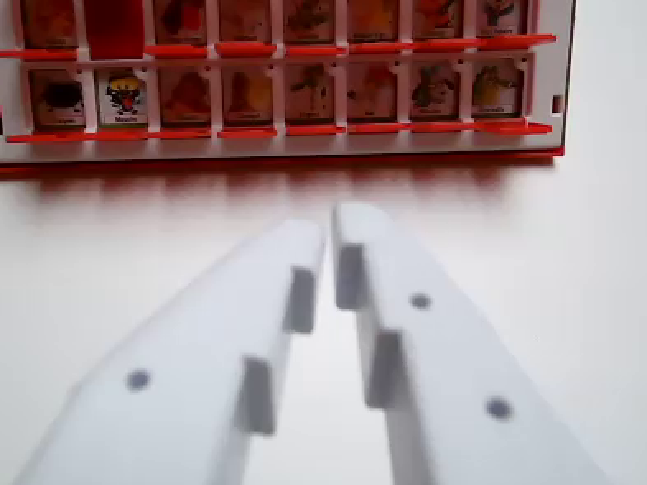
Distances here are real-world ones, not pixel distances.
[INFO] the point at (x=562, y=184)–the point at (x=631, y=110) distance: 71 millimeters
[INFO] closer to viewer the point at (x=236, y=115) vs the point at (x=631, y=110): the point at (x=236, y=115)
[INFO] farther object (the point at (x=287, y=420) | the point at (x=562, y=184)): the point at (x=562, y=184)
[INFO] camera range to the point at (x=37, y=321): 244 millimeters
